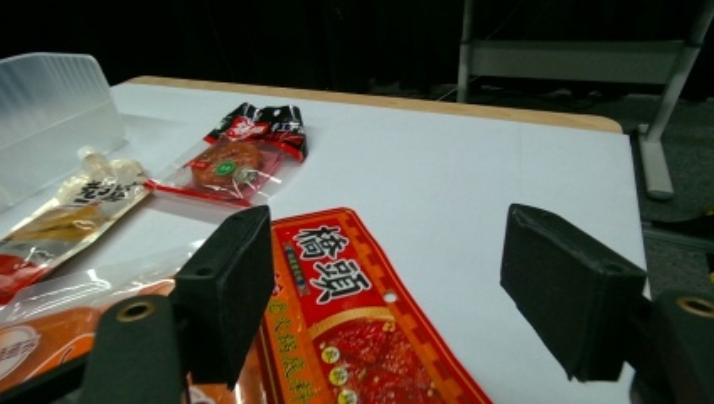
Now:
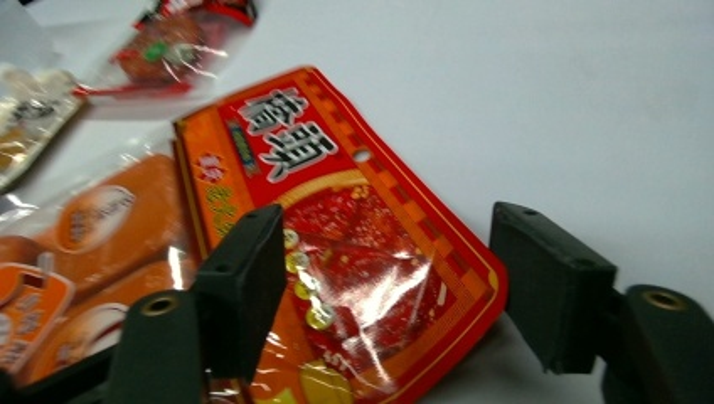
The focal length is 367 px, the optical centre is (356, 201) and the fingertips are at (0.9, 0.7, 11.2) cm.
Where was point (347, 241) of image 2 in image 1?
[378, 365]
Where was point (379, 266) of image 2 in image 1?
[403, 391]
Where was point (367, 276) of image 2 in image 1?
[393, 398]
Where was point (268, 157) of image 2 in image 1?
[317, 282]
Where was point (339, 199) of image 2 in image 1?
[372, 329]
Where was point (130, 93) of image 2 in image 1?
[194, 195]
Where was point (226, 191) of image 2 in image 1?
[283, 304]
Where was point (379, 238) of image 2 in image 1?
[403, 367]
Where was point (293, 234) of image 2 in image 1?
[336, 352]
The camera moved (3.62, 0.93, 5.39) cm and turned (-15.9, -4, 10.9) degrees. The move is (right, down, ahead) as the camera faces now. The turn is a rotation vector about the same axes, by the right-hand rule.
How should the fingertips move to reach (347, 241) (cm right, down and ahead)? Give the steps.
In image 1: (378, 365)
Lens distortion: small
With the camera's turn undone = (378, 365) rotated by (15.9, 4, -10.9) degrees = (421, 246)
Shift in x = 421 - 347 = 74 px
Pixels from centre = 421 - 356 = 65 px
Depth = (focal length · move right - pixels from centre · move ahead) / shift = (367 · 3.62 - 65 · 5.39) / 74 = (1328.54 - 350.35) / 74 = 978.19 / 74 = 13.2 cm
Right of the camera = (x - centre x) · depth / focal length = (347 - 356) · 13.2 / 367 = -0.3 cm
Down from the camera = (y - centre y) · depth / focal length = (241 - 201) · 13.2 / 367 = 1.4 cm
From the fingertips = (right, down, depth) - fingertips = (-0.3, 1.4, 13.2) - (0.9, 0.7, 11.2) = (-1.2, 0.7, 2.0) cm
Would the fingertips close on that exact spot? no
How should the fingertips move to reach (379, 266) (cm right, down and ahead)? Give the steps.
In image 1: (403, 391)
Lens distortion: small
With the camera's turn undone = (403, 391) rotated by (15.9, 4, -10.9) degrees = (447, 264)
Shift in x = 447 - 379 = 68 px
Pixels from centre = 447 - 356 = 91 px
Depth = (focal length · move right - pixels from centre · move ahead) / shift = (367 · 3.62 - 91 · 5.39) / 68 = (1328.54 - 490.49) / 68 = 838.05 / 68 = 12.3 cm
Right of the camera = (x - centre x) · depth / focal length = (379 - 356) · 12.3 / 367 = 0.8 cm
Down from the camera = (y - centre y) · depth / focal length = (266 - 201) · 12.3 / 367 = 2.2 cm
From the fingertips = (right, down, depth) - fingertips = (0.8, 2.2, 12.3) - (0.9, 0.7, 11.2) = (-0.1, 1.5, 1.1) cm
Would the fingertips close on that exact spot? no
